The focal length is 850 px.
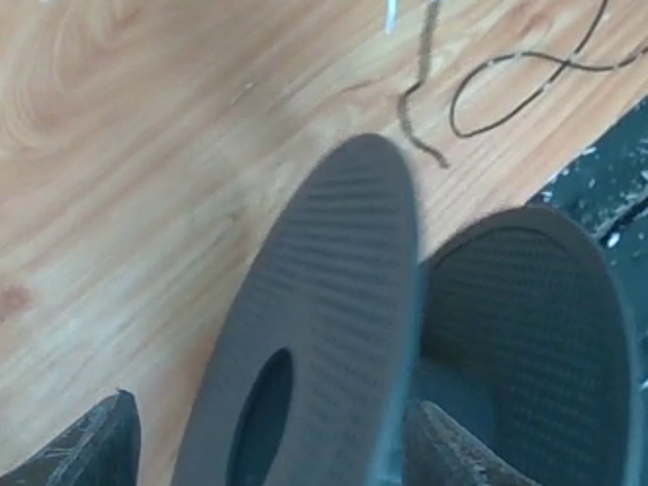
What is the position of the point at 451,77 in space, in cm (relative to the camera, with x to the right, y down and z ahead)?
(5.5, -7.2, 38.1)

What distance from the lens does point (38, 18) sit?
34.9 centimetres

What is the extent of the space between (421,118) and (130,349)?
0.530ft

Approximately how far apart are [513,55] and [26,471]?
0.33m

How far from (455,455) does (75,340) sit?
10.63 inches

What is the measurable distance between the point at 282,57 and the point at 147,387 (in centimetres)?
15.2

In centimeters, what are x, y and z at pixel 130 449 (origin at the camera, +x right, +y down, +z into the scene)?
(-3.1, 3.3, 13.3)

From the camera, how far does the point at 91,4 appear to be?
35.3 cm

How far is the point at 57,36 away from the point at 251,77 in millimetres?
82

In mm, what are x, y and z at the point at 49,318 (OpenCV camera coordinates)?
(-116, 32, 350)

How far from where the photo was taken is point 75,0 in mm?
352

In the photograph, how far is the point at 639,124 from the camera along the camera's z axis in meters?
0.40

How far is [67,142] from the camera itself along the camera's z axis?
1.153ft

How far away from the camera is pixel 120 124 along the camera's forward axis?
355mm

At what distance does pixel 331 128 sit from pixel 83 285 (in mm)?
126

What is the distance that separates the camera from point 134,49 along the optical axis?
14.02 inches

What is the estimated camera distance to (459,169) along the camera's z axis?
38.2 centimetres

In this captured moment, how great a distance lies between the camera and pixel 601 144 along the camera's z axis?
39.5 centimetres

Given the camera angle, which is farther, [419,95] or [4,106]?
[419,95]
